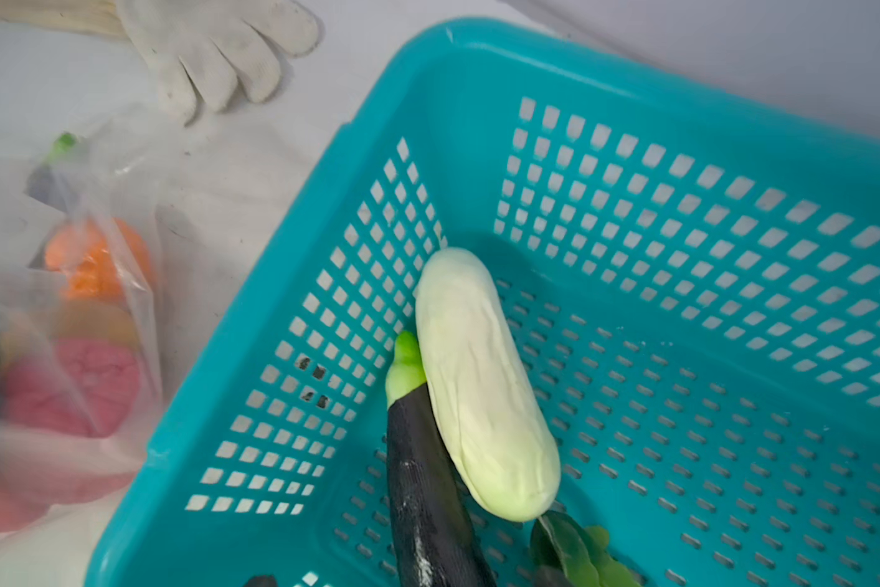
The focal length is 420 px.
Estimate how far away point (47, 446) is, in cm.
17.2
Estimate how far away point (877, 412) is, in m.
0.194
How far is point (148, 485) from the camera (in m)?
0.146
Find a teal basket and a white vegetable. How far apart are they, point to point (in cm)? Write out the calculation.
Teal basket: at (750, 280), depth ~ 18.0 cm
White vegetable: at (496, 435), depth ~ 18.4 cm
Gap in the image plane ~ 12.5 cm
Depth gap = 18.4 - 18.0 = 0.4 cm
Distance = sqrt(gap in the image plane**2 + depth gap**2) = sqrt(12.5**2 + 0.4**2) = 12.5 cm
